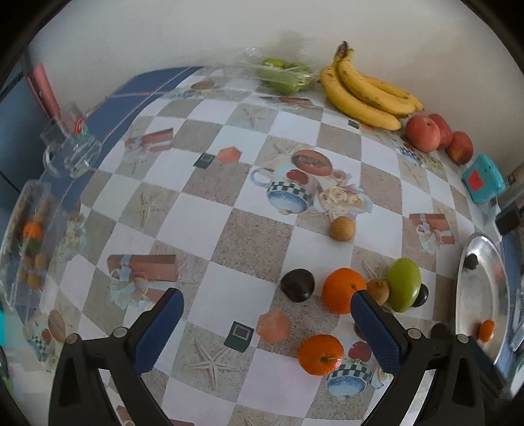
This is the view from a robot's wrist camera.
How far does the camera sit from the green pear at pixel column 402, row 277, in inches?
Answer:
From the lens, the green pear at pixel column 402, row 277 is about 6.1 in away.
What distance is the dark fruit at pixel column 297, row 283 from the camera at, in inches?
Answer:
The dark fruit at pixel column 297, row 283 sits 6.3 in from the camera.
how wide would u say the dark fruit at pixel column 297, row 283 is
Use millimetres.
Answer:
The real-world width of the dark fruit at pixel column 297, row 283 is close to 28 mm.
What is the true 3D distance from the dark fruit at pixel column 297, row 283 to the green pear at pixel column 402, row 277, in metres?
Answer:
The dark fruit at pixel column 297, row 283 and the green pear at pixel column 402, row 277 are 0.104 m apart.
